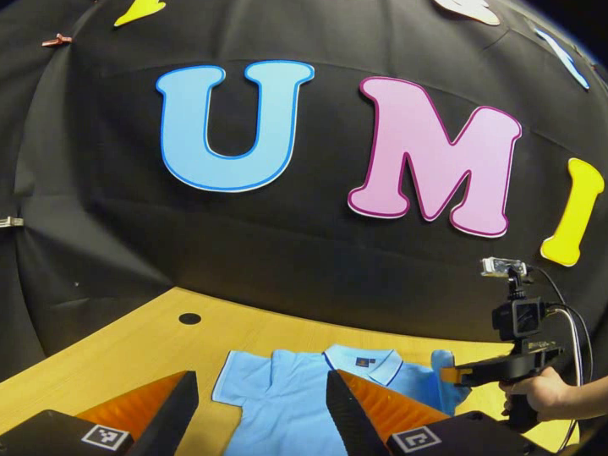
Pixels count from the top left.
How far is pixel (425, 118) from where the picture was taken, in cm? Looks like 44.1 cm.
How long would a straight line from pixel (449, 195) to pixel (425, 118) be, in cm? I get 16.8 cm.
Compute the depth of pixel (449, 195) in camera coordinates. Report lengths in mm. That's 467 mm.
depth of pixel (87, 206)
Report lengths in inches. Its depth is about 22.7 in.
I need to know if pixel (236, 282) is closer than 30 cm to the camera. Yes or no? No.
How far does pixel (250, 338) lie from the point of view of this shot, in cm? About 50.6 cm from the camera.
